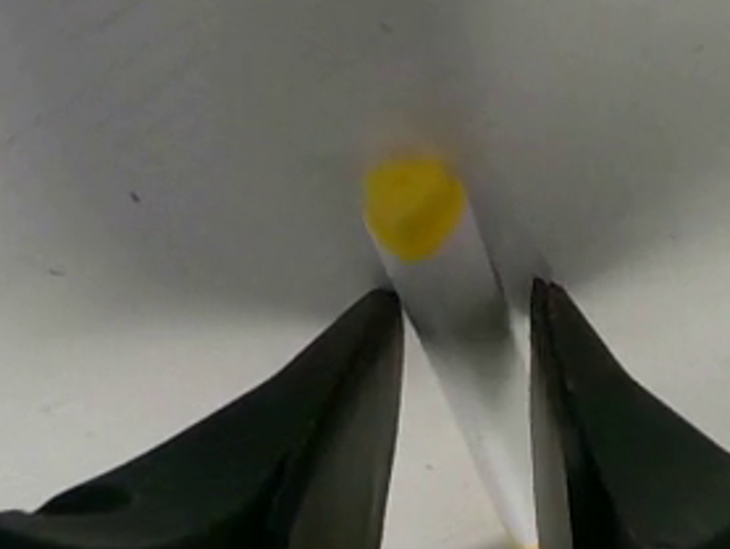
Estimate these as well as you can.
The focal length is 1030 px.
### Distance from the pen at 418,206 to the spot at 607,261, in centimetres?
3.0 centimetres

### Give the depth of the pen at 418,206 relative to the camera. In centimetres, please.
12.4 centimetres

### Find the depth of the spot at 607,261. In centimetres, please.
13.7 centimetres

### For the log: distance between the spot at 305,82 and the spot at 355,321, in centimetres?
3.0 centimetres

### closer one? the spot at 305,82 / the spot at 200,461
the spot at 200,461

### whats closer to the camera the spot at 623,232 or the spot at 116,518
the spot at 116,518

